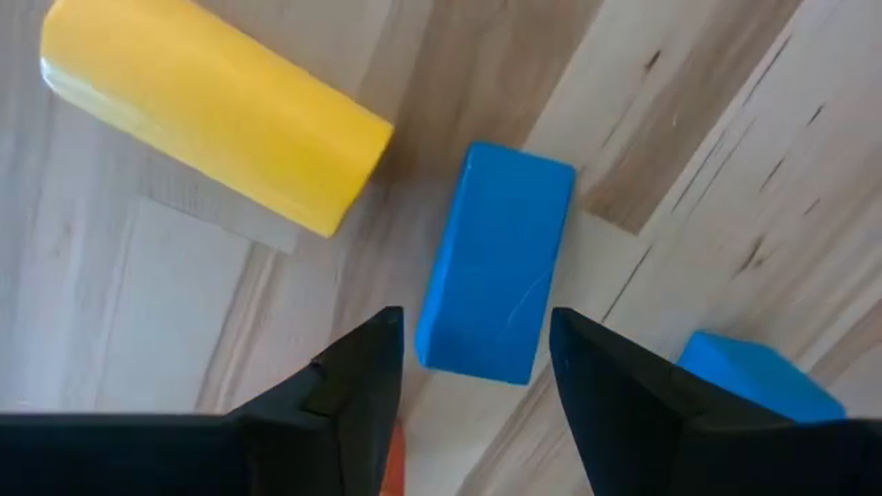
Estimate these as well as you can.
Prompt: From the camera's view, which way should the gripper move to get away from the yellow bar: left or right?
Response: right

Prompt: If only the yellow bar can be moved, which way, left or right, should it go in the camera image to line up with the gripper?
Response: right

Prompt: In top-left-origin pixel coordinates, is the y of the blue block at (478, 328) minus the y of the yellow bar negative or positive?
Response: positive

